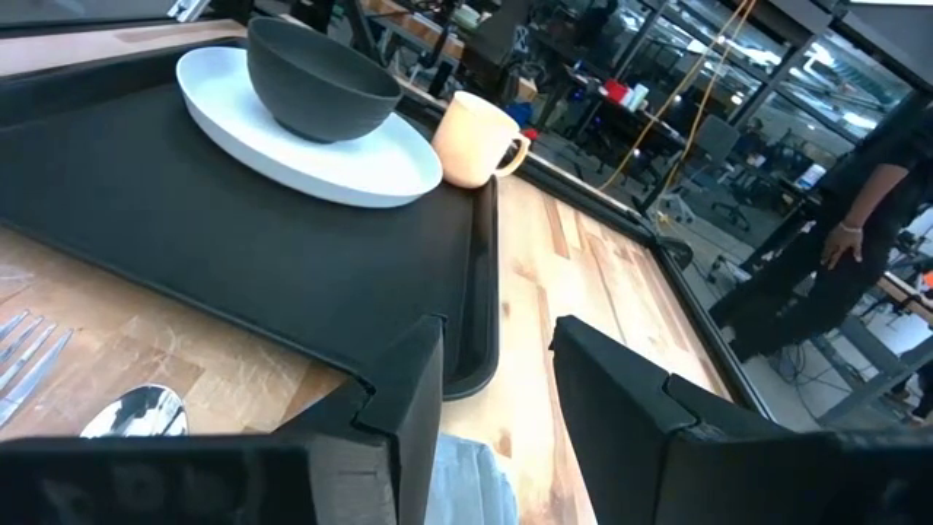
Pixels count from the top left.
Question: Relative to the gripper's current aim, how far over and up or down is the dark bowl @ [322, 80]? Answer in cm. Leave out the unit. Count right and up as positive.
Answer: -12.7, 5.9

Question: sideways move needed to align with the white plate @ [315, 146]? Answer in cm. Leave out the unit. Use signs: + is right.
Answer: -15.3

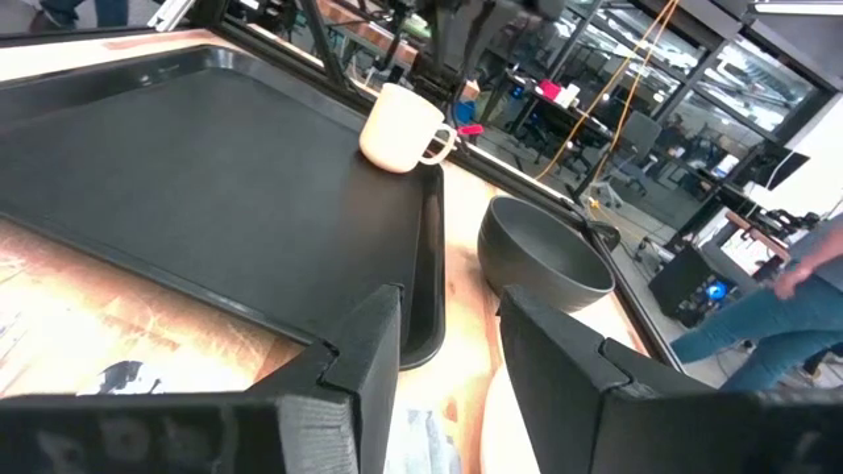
Question: sideways move needed to align with the tray @ [199, 173]? Answer in cm. Leave out the unit. Use signs: + is right.
Answer: -20.0

